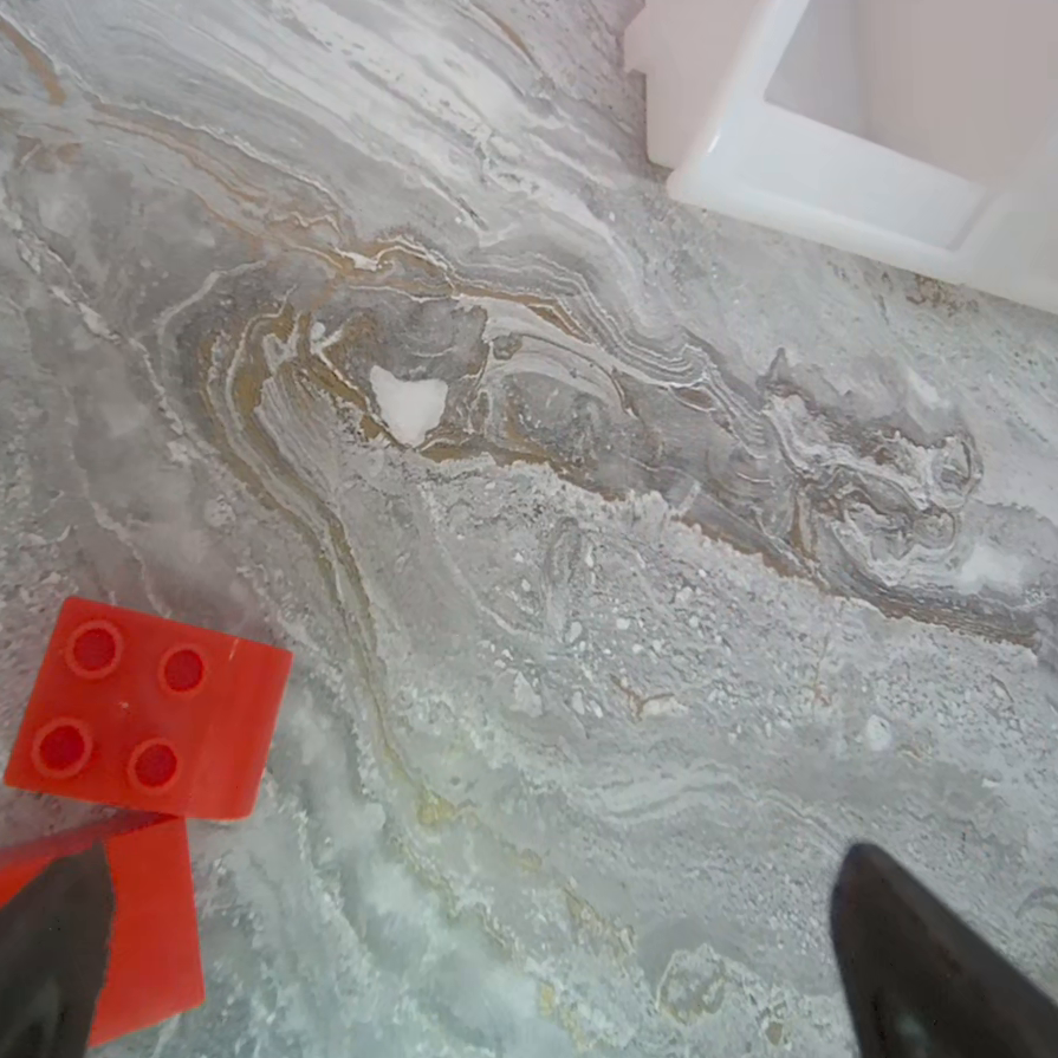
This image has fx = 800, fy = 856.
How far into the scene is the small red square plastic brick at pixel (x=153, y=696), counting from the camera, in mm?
~153 millimetres

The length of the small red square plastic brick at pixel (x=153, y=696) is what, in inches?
~1.8 inches

